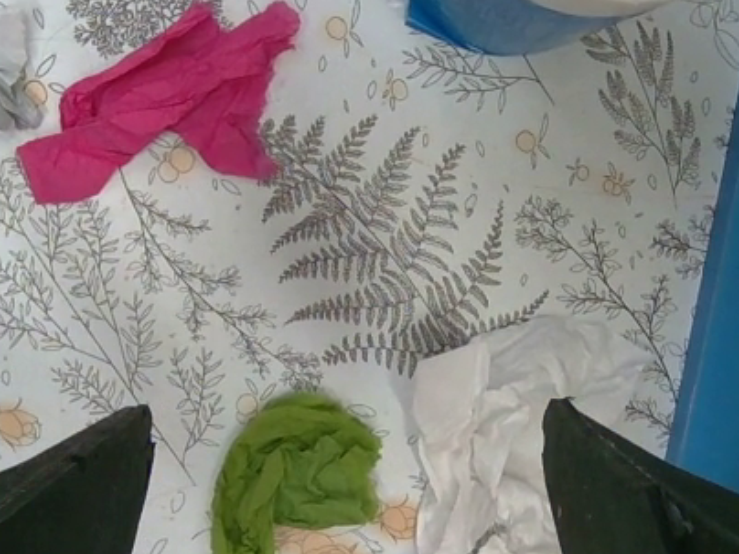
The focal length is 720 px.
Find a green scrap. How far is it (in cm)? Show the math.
Pixel: (299, 468)
Edges: (212, 531), (369, 429)
Size in pixels = √((369 - 212)² + (531 - 429)²) = 187 px
Actual size ≈ 7.9 cm
Depth = focal length × actual size / size in pixels = 720 × 7.9 / 187 = 30.4 cm
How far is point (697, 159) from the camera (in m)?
0.300
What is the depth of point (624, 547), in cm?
10.5
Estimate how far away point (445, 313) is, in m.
0.307
